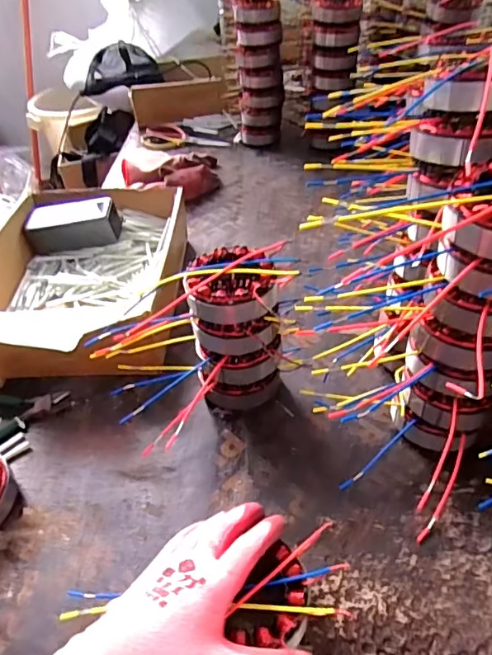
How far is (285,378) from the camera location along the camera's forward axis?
1.852 ft

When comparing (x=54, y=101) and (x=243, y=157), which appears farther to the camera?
(x=54, y=101)

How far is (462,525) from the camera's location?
1.397 feet

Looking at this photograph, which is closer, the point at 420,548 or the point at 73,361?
the point at 420,548

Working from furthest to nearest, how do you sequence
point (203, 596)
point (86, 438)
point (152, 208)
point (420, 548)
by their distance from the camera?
point (152, 208)
point (86, 438)
point (420, 548)
point (203, 596)

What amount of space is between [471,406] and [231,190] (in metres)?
0.635

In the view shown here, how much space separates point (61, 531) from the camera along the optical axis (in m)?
0.446

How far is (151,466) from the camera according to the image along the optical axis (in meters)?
0.493

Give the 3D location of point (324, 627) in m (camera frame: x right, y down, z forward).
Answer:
(0.058, 0.224, 0.376)

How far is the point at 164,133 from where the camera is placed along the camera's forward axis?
1.099 metres

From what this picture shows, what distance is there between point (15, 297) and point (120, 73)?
0.793 m

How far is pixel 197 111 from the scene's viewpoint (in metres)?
1.160

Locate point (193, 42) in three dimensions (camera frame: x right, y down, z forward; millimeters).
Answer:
(-147, -799, 1412)

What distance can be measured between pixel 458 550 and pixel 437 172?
31.3cm

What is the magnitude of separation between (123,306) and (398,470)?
1.381 feet

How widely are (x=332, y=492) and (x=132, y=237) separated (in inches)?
18.77

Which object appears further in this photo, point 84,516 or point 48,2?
point 48,2

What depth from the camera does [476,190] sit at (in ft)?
1.093

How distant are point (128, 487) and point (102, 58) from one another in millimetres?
1105

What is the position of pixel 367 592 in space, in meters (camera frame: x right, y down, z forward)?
(0.094, 0.206, 0.391)

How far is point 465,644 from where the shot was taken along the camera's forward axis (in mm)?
359

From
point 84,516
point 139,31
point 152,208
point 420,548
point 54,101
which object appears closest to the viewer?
point 420,548

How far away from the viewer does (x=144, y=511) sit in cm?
45.6
